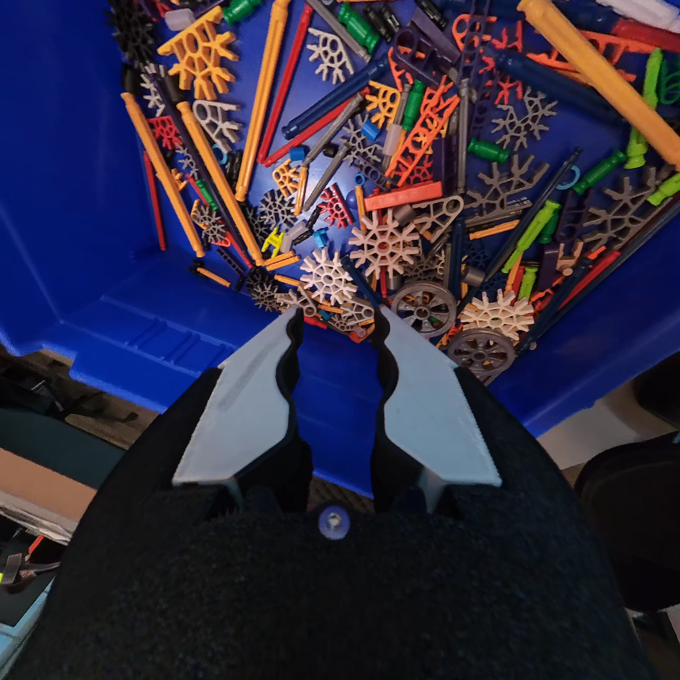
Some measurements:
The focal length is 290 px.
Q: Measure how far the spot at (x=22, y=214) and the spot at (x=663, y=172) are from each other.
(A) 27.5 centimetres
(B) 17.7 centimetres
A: A
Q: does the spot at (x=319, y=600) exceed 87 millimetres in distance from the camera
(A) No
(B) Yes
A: A
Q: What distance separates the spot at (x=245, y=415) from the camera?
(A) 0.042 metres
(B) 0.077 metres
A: B
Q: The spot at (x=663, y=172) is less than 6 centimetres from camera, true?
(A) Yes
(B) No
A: B
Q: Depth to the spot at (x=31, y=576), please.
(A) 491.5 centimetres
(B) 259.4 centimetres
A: B
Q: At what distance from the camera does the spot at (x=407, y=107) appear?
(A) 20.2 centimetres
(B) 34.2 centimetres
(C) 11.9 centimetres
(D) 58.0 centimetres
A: C
